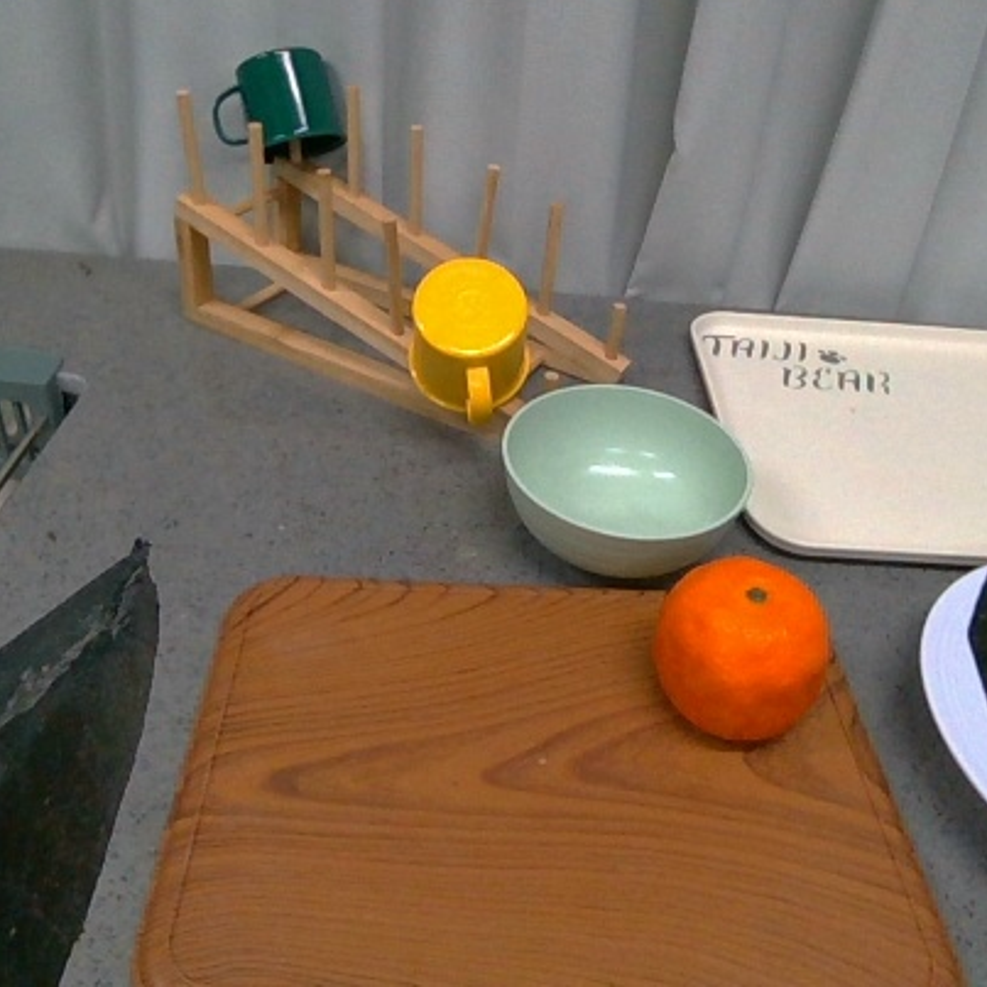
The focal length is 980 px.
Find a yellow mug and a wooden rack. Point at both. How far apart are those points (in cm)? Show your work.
Yellow mug: at (471, 302), depth ≈ 56.9 cm
Wooden rack: at (263, 226), depth ≈ 69.2 cm
Difference in the image plane ≈ 16.2 cm
Depth difference = 69.2 - 56.9 = 12.3 cm
Total distance = √(difference in the image plane² + depth difference²) = √(16.2² + 12.3²) = 20.3 cm
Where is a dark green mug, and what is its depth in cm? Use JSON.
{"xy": [285, 86], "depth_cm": 70.2}
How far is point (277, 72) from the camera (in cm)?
70.2
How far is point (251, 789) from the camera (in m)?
0.402
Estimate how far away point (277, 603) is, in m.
0.490
